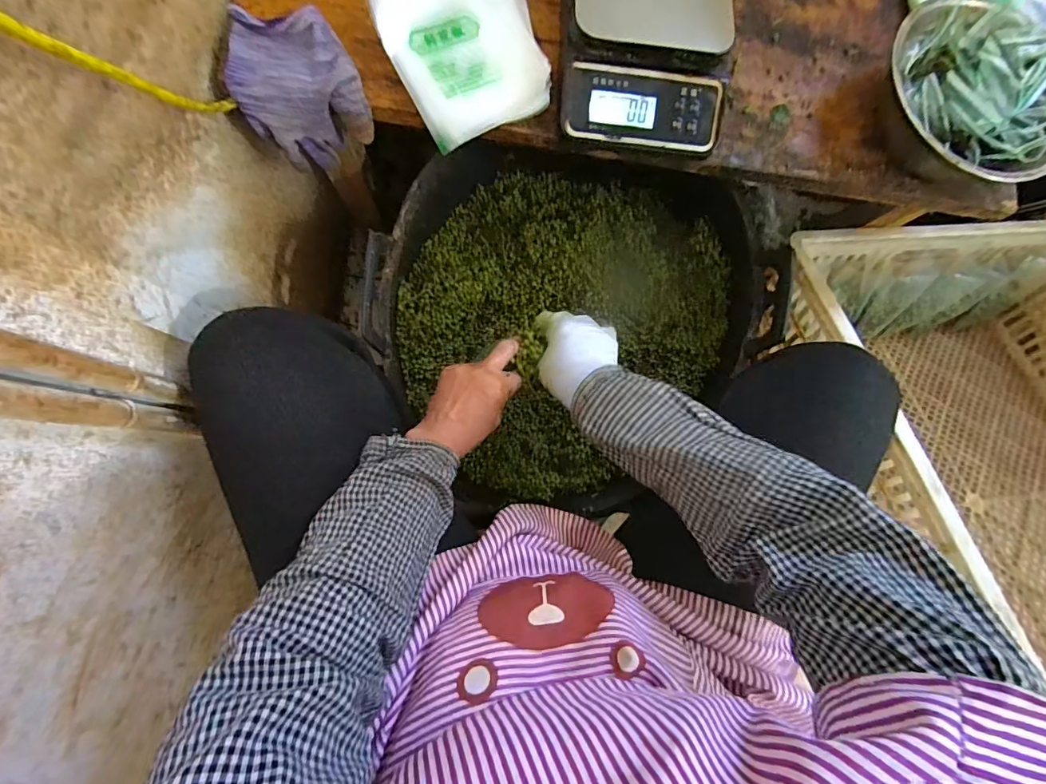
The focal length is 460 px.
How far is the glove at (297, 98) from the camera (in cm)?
43.5
